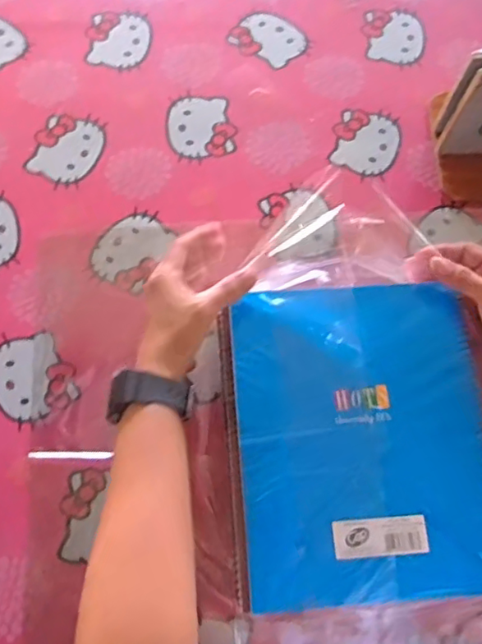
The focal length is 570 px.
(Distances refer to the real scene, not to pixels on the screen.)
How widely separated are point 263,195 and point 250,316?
169 millimetres

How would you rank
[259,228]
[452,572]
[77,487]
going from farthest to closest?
[259,228], [77,487], [452,572]

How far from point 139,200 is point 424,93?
34.3cm

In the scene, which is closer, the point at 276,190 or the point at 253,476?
the point at 253,476

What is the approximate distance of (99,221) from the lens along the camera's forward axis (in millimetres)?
575

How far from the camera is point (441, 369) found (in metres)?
0.47

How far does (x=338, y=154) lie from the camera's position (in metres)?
0.61

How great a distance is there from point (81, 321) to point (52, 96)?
263 mm

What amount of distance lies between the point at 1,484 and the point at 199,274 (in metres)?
0.25

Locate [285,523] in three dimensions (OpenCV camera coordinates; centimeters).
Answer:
(3.4, 15.5, 43.6)

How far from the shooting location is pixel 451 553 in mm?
432

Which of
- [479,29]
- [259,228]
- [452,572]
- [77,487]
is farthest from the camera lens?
[479,29]

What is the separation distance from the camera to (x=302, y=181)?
59.2 cm

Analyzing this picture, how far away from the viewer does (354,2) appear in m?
0.67

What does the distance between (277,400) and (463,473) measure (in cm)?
15.7

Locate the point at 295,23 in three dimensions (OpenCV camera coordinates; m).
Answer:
(0.063, -0.349, 0.659)

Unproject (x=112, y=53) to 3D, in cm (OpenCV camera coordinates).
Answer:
(-14.5, -30.3, 63.8)

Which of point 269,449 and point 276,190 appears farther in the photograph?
point 276,190

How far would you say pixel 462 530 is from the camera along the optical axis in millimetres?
437

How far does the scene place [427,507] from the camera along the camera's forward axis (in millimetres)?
443

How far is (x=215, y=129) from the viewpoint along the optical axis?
61.3 centimetres

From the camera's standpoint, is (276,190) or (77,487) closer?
(77,487)

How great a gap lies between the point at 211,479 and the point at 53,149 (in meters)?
0.38
